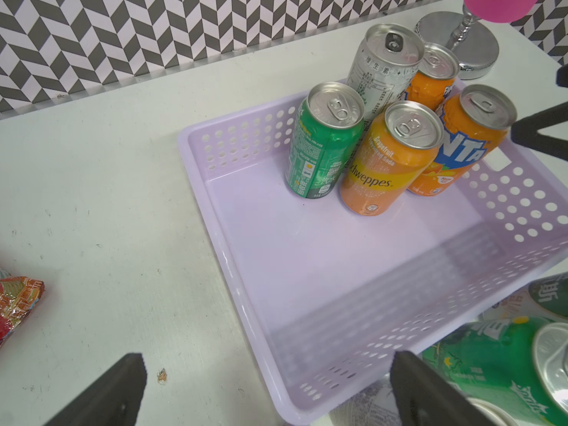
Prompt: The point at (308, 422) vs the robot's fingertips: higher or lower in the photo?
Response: Lower

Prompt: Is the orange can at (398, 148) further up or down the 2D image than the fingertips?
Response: Up

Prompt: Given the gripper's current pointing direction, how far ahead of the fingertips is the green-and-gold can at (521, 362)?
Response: Around 47 mm

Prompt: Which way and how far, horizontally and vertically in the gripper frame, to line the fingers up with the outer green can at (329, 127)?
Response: Right by 67 mm / up by 47 mm

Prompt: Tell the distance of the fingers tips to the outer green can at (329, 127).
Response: Around 198 mm

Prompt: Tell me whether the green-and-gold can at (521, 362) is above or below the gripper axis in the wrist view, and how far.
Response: Down by 71 mm

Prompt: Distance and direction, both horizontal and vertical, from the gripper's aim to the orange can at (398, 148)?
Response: Right by 127 mm / up by 32 mm

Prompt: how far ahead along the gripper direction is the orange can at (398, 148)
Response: Around 169 mm

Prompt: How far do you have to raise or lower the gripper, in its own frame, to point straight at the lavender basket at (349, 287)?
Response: Down by 112 mm

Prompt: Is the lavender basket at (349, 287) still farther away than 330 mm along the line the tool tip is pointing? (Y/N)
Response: N

